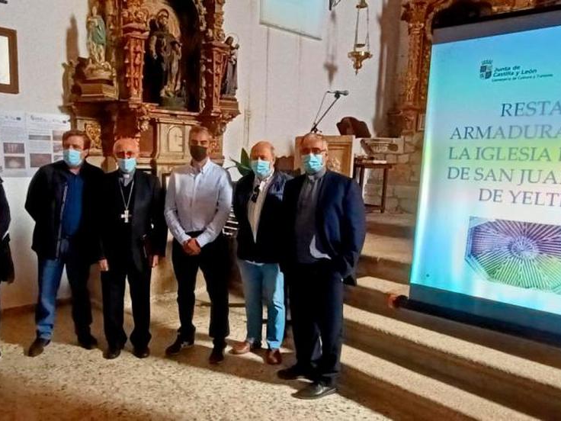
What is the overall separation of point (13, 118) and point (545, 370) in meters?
3.54

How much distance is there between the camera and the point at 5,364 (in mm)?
2647

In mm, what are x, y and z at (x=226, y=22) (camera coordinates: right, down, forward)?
(-510, -1765, 4389)

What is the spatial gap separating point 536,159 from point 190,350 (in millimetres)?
2329

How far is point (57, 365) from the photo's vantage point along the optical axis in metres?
2.66

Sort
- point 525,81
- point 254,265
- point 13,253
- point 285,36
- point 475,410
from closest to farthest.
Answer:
point 525,81, point 475,410, point 254,265, point 13,253, point 285,36

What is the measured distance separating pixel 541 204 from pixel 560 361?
1336 mm

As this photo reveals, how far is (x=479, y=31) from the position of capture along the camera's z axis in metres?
1.31

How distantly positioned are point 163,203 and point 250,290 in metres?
0.72

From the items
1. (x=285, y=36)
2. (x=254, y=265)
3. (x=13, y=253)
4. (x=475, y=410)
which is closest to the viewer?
(x=475, y=410)

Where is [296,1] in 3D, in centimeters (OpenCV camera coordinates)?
(18, -222, 494)

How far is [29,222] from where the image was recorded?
3433 mm

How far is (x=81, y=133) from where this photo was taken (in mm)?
2707

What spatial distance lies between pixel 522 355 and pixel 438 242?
1294 millimetres

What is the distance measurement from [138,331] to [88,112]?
1756 mm

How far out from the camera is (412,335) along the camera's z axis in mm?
2607

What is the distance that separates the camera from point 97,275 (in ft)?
11.6

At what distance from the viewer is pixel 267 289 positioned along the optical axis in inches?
106

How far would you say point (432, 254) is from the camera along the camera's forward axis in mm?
1462

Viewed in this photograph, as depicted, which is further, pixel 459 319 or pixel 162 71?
pixel 162 71

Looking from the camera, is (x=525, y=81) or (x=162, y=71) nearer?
(x=525, y=81)

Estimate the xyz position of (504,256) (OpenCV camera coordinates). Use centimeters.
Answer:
(64, 13, 132)

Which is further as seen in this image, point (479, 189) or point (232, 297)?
point (232, 297)
